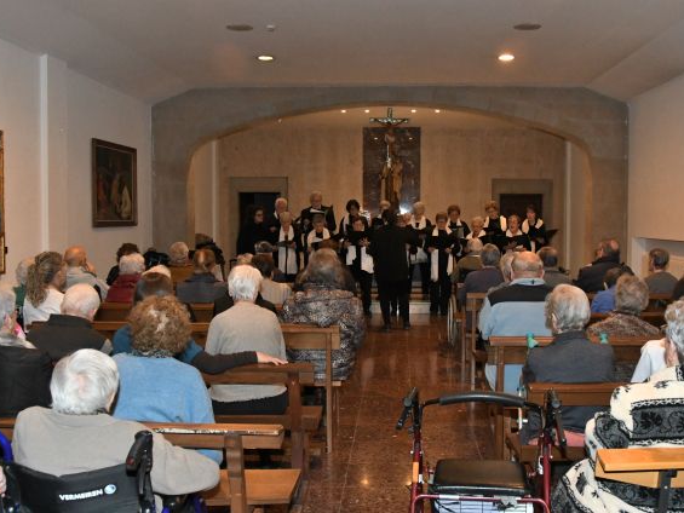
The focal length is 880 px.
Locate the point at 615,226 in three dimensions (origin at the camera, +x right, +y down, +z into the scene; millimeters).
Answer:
(4266, -463, 13530)

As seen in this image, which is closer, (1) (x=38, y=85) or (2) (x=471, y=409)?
(2) (x=471, y=409)

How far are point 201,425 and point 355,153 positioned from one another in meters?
16.9

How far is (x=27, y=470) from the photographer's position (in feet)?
8.59

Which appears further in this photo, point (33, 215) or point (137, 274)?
point (33, 215)

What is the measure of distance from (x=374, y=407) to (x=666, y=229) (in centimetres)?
616

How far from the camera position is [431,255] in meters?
13.0

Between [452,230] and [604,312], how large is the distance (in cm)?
662

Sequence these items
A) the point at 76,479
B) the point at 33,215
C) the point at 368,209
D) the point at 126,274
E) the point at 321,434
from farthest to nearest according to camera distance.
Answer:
the point at 368,209, the point at 33,215, the point at 126,274, the point at 321,434, the point at 76,479

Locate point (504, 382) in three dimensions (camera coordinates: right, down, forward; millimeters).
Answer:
(992, 773, 5333)

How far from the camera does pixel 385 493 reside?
196 inches

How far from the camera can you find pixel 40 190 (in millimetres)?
9635

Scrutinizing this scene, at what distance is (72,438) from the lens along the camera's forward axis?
2663mm

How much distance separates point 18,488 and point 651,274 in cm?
655

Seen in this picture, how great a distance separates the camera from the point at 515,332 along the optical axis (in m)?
5.99

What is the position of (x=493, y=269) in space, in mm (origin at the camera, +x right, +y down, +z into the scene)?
(1519, 128, 8762)

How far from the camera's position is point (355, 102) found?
13379 millimetres

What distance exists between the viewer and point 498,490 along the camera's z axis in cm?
290

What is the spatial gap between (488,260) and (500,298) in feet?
9.57

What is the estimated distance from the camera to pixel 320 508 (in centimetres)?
474

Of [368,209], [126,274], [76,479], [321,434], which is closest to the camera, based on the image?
[76,479]

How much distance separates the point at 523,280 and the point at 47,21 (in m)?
5.43

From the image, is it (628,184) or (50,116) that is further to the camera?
(628,184)
